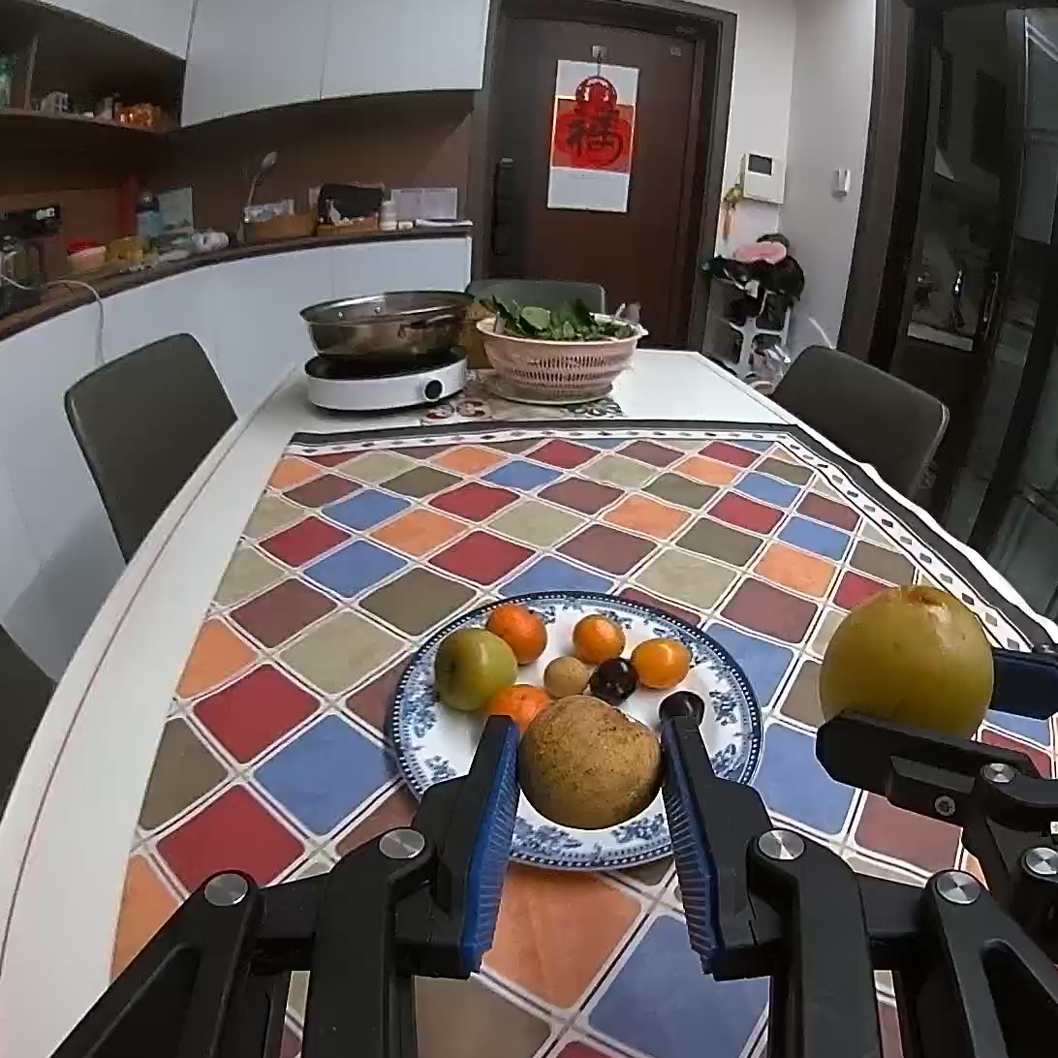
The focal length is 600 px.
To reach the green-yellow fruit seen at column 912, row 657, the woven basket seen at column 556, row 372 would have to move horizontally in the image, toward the right.
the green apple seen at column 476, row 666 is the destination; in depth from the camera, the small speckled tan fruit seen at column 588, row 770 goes farther
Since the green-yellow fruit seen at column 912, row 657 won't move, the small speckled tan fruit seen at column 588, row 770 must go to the right in the image to meet it.
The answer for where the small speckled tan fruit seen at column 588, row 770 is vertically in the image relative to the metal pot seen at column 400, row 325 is down.
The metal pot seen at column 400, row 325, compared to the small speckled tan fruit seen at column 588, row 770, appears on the left side in the image.
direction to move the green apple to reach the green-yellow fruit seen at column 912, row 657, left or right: right
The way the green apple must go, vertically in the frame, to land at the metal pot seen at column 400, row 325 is up.
